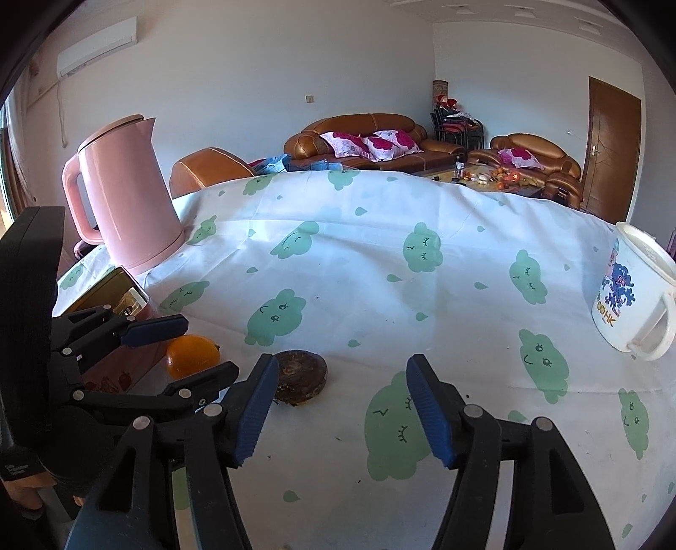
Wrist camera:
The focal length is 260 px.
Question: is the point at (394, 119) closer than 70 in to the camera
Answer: No

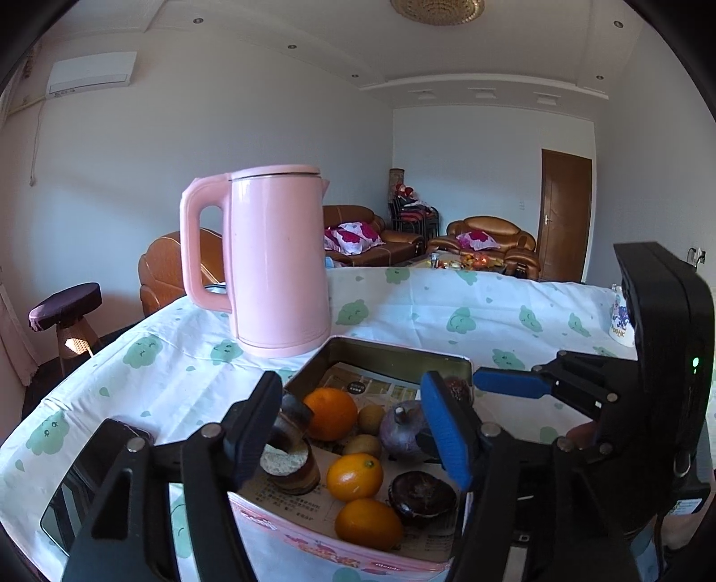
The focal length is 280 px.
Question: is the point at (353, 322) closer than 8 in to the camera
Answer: No

